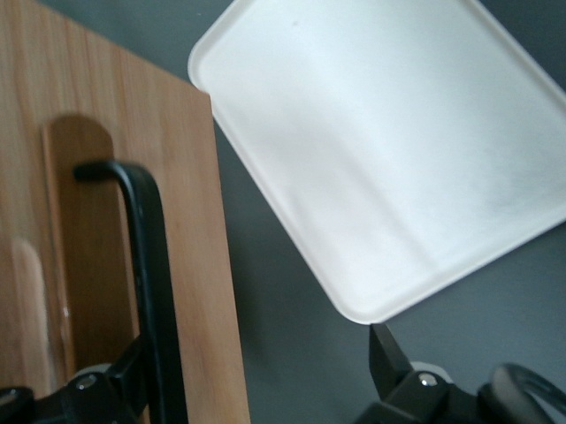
How far are the spot at x=19, y=296 and the spot at x=297, y=26 from each other in cm? Round it. Digits only. 34
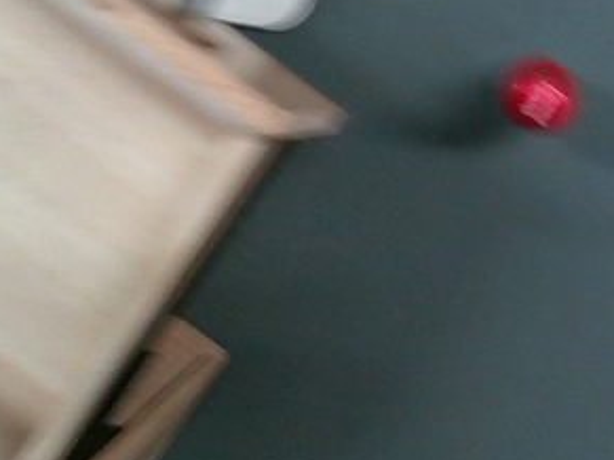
How far are the spot at x=83, y=91 and the spot at x=566, y=321 from each other in cm? Round it. Digits only. 44
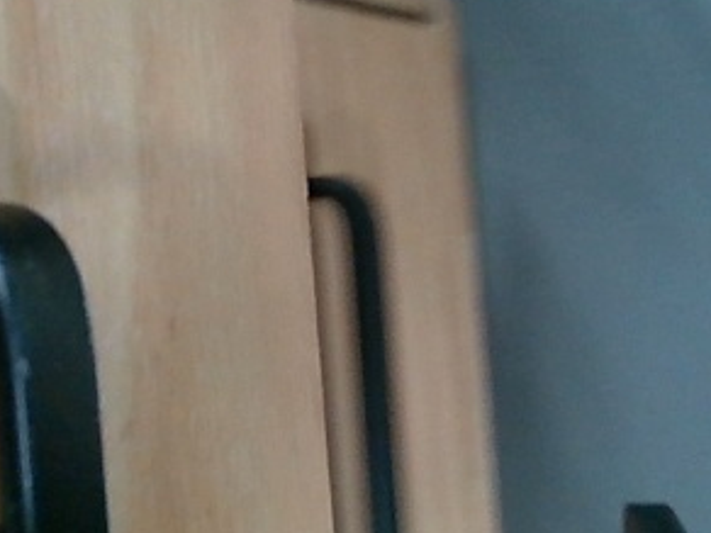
How far are the spot at x=125, y=329 and the spot at x=522, y=320 from each other in cm? Round it. Digits only. 22
